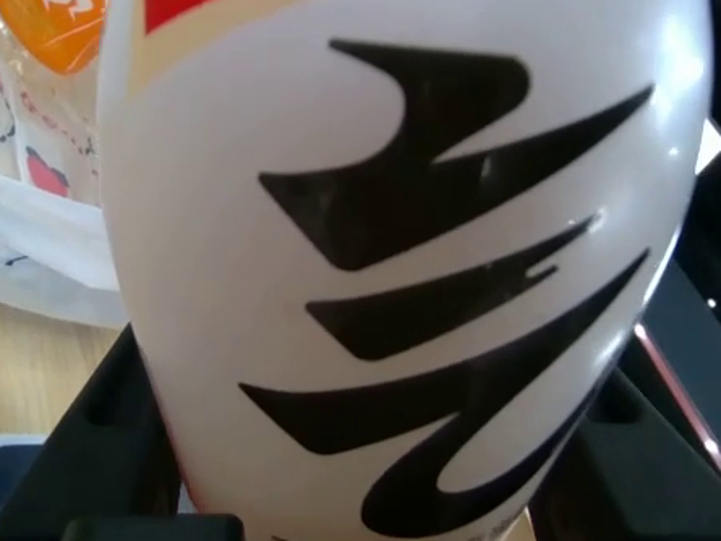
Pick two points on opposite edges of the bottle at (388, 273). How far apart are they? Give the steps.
True size ≈ 6.5 cm
Opposite edges: (119, 273), (661, 273)
Size in pixels = 661 − 119 = 542 px
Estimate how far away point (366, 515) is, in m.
0.07
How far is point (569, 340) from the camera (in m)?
0.06
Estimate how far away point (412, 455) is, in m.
0.07
